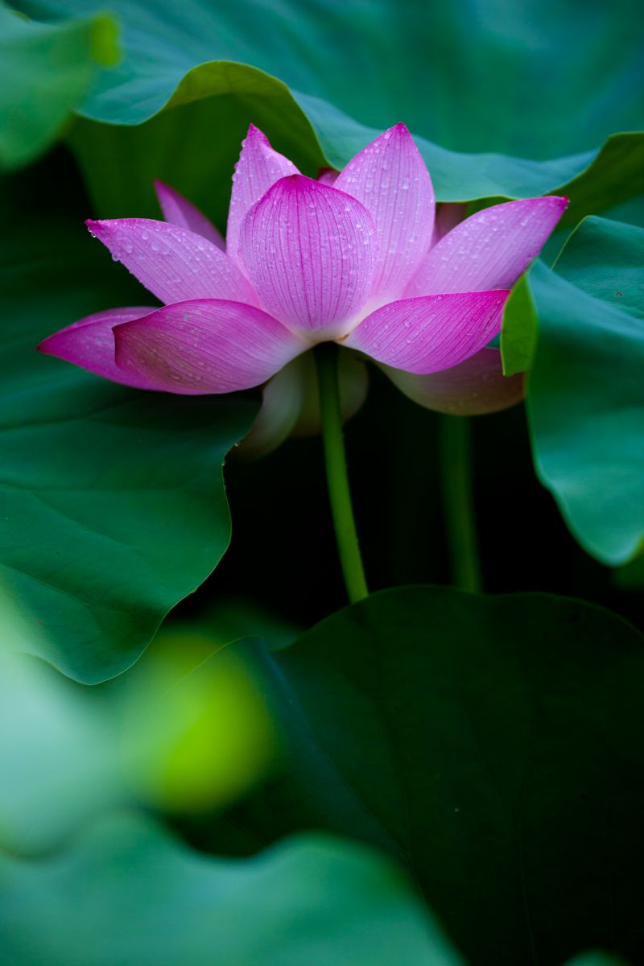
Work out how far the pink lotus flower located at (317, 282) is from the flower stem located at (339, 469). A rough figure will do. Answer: about 9 centimeters
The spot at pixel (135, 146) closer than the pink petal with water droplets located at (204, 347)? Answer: no
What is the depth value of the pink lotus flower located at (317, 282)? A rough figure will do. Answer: about 53 centimeters
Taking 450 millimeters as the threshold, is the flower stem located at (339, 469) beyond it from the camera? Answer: yes
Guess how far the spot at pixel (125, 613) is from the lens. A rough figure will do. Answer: about 52 centimeters
